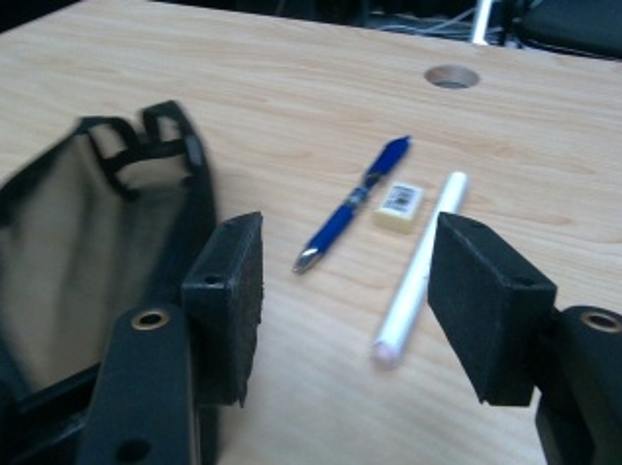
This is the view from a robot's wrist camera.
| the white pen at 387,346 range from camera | 8 in. |
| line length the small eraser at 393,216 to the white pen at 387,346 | 3 in. |
